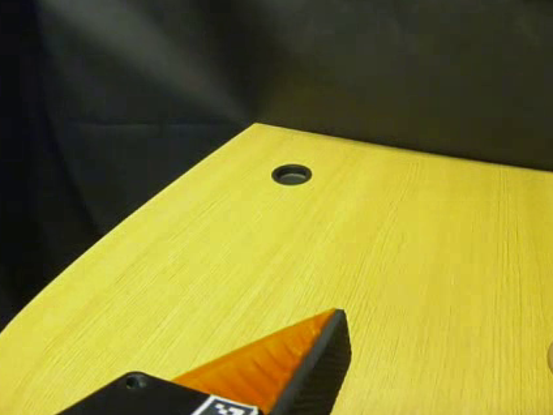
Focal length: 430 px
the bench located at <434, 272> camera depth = 15.8 in
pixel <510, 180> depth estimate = 21.0 in
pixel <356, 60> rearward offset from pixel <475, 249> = 4.6 in
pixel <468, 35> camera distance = 17.6 in
